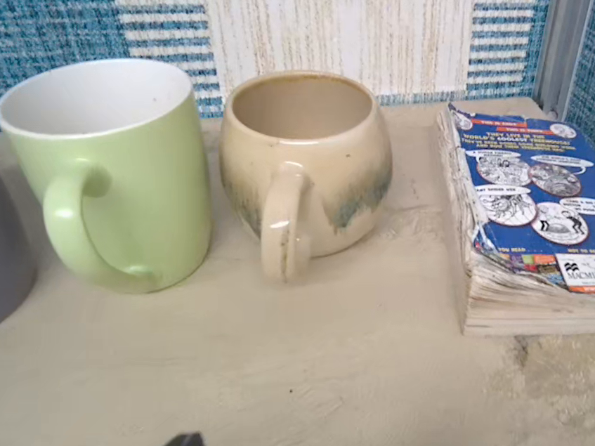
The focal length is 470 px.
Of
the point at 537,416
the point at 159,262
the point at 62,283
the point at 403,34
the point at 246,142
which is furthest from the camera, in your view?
the point at 403,34

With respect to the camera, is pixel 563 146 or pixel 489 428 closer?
pixel 489 428

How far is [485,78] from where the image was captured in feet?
1.62

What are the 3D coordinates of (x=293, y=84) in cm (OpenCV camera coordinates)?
(0.0, -8.4, 31.8)

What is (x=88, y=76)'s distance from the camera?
30.0 centimetres

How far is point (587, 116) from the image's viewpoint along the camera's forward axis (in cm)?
44.2

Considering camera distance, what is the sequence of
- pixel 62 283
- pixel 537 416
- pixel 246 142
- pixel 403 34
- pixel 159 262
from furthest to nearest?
1. pixel 403 34
2. pixel 62 283
3. pixel 159 262
4. pixel 246 142
5. pixel 537 416

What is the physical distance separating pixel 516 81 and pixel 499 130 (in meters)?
0.18

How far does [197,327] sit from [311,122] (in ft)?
0.46

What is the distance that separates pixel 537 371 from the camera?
23.2cm

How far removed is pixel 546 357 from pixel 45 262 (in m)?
0.30

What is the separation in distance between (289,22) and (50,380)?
0.33 metres

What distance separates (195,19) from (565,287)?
0.39 m

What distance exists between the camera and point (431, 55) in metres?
0.48

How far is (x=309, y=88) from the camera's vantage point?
320 mm

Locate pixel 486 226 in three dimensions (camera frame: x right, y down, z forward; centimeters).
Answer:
(11.3, 0.2, 26.9)

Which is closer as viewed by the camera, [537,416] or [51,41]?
[537,416]

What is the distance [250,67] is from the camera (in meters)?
0.49

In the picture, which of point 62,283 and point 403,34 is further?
point 403,34

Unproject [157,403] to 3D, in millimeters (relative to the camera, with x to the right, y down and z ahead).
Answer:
(-61, 79, 257)

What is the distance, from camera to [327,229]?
278 millimetres

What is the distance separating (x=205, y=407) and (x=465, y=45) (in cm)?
40.3

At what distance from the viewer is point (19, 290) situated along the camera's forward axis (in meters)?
0.32
